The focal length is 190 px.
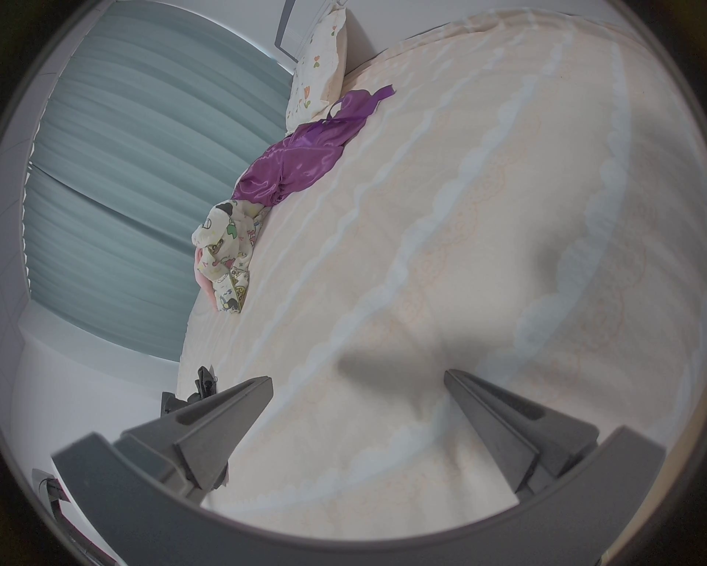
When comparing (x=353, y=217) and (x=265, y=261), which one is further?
(x=265, y=261)

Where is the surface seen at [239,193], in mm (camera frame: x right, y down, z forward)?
(-233, -184, 333)

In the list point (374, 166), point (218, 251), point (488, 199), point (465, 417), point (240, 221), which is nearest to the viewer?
point (465, 417)

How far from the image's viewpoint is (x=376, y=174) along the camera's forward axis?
160mm

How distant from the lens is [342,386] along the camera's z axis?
10.8 cm

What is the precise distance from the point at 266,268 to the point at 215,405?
24.0 cm

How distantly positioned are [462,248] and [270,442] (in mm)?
210

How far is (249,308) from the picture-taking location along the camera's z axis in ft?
0.856

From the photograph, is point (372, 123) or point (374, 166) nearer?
point (374, 166)

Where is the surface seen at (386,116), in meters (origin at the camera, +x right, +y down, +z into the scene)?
(0.044, -0.215, 0.195)

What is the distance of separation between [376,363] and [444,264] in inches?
2.53

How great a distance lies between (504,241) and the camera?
0.075 meters

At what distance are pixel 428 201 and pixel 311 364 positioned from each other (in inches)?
5.48

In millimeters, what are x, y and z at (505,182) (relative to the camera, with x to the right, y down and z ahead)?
(83, -55, 79)

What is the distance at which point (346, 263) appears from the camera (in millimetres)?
145

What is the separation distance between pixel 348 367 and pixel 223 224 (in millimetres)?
344

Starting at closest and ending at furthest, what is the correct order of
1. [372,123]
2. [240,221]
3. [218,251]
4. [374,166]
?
[374,166] → [372,123] → [218,251] → [240,221]

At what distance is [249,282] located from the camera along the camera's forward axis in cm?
30.9

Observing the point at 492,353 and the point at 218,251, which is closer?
the point at 492,353

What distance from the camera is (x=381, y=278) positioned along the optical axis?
11.8cm

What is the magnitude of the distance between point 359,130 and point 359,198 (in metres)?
0.162

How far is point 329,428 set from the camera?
0.332 ft

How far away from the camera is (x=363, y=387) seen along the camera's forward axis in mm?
98
